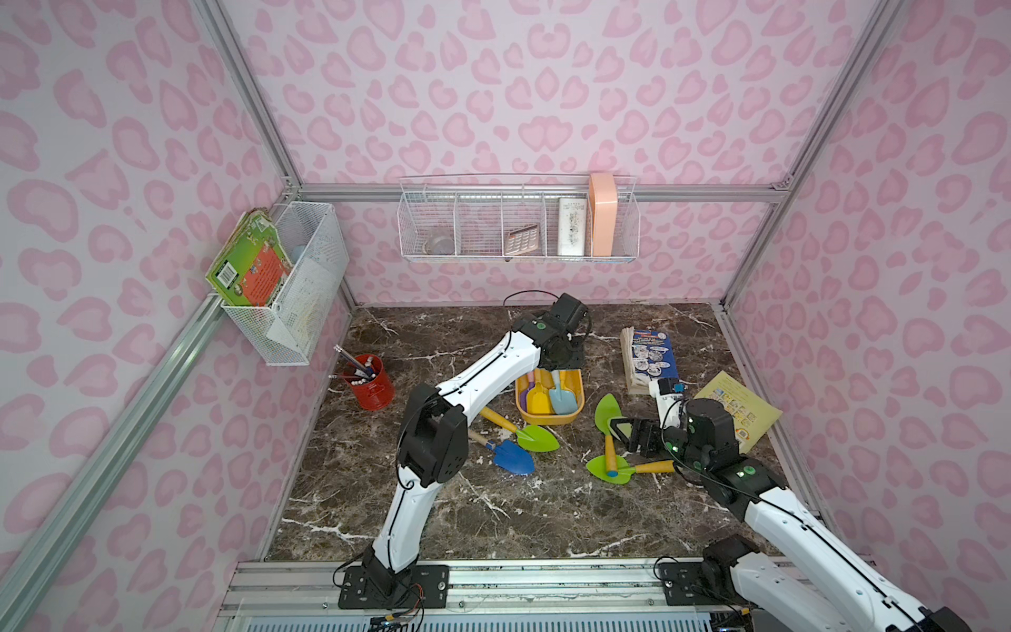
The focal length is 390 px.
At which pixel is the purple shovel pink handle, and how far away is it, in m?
(524, 395), 1.006 m
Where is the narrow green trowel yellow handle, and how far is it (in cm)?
(608, 408), 98.7 cm
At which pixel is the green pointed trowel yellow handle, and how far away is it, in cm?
(531, 437), 94.6 cm
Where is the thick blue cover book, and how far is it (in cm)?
(648, 356), 107.2 cm
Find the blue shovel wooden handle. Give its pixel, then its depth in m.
(510, 455), 0.918 m
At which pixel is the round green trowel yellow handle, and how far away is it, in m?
(598, 465), 0.894 m
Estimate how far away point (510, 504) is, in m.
0.851
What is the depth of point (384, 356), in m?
1.112
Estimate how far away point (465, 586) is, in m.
0.765
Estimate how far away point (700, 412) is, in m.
0.622
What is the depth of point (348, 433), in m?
0.963
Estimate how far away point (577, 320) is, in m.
0.740
